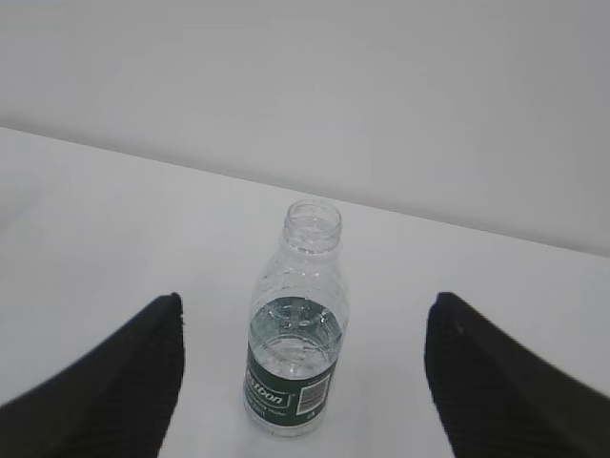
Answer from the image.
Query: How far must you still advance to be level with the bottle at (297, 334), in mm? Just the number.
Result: 109
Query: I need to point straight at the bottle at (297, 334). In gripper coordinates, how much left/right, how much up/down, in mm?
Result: left 1, down 96
